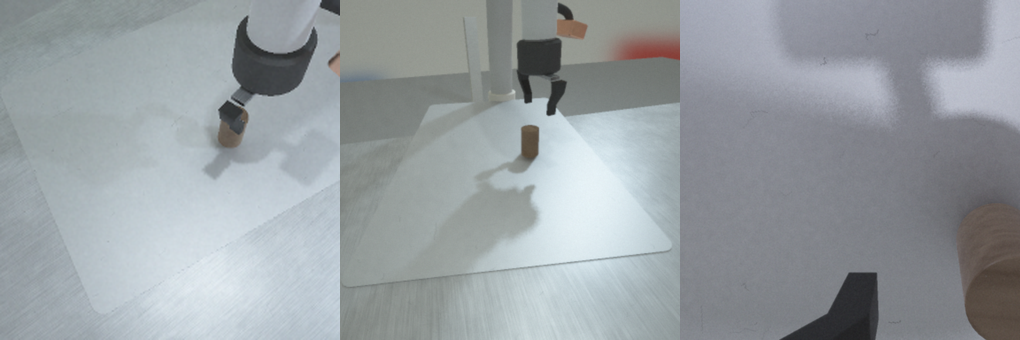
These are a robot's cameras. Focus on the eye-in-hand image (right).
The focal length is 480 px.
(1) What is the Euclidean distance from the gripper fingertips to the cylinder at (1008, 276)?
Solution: That's about 35mm.
